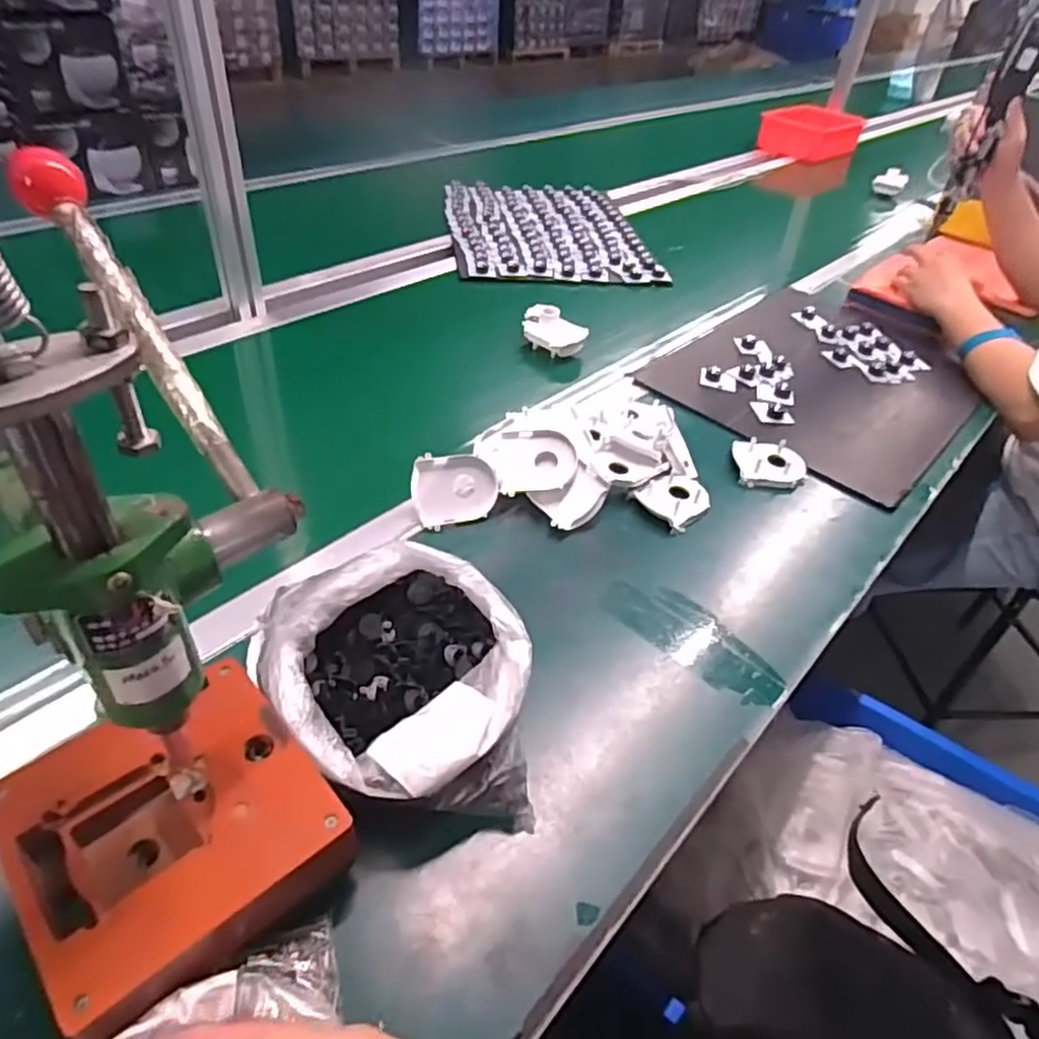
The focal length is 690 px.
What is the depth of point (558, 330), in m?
0.924
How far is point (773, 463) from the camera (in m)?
0.780
